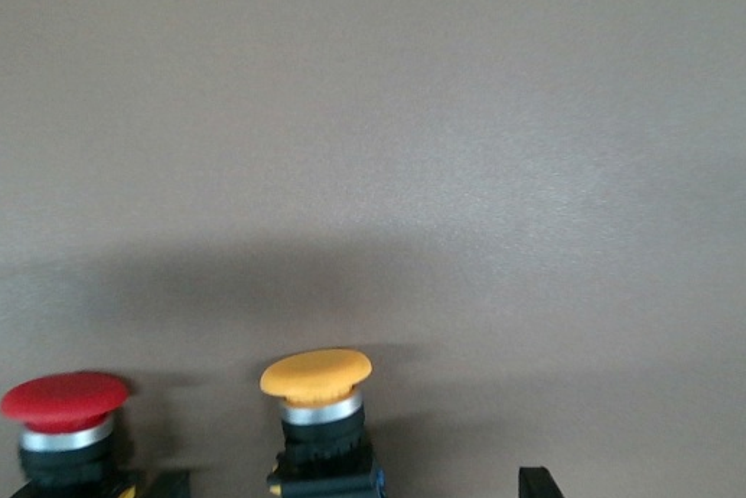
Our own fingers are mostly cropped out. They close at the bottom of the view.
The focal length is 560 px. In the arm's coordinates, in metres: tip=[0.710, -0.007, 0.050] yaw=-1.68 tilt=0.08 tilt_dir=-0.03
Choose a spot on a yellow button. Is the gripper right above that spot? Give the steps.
Yellow button: pixel (326, 469)
Spot straight below the gripper: (361, 438)
Error right in the picture ≈ -0.012 m
Error up in the picture ≈ -0.009 m
Picture right, in the arm's axes = (cos(yaw), sin(yaw)) = (cos(-1.68), sin(-1.68)) = (-0.109, -0.994)
Picture up, in the arm's axes = (-sin(yaw), cos(yaw)) = (0.994, -0.109)
Move = error right × picture right + error up × picture up = -0.012 × (-0.109, -0.994) + (-0.009) × (0.994, -0.109) = (-0.008, 0.013) m
Target = tip + move = (0.710, -0.007) + (-0.008, 0.013) = (0.702, 0.006) m
Length of the move = √((-0.008)² + 0.013²) = 0.015 m
Lined up (within 0.02 m)? 0.015 < 0.02, so yes
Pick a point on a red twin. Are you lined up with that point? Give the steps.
Red twin: pixel (61, 455)
Spot straight below the gripper: (361, 438)
Error right in the picture ≈ -0.103 m
Error up in the picture ≈ -0.001 m
Picture right, in the arm's axes = (cos(yaw), sin(yaw)) = (cos(-1.68), sin(-1.68)) = (-0.109, -0.994)
Picture up, in the arm's axes = (-sin(yaw), cos(yaw)) = (0.994, -0.109)
Move = error right × picture right + error up × picture up = -0.103 × (-0.109, -0.994) + (-0.001) × (0.994, -0.109) = (0.010, 0.102) m
Target = tip + move = (0.710, -0.007) + (0.010, 0.102) = (0.720, 0.095) m
Length of the move = √(0.010² + 0.102²) = 0.102 m
Lined up (within 0.02 m)? 0.102 ≥ 0.02, so no
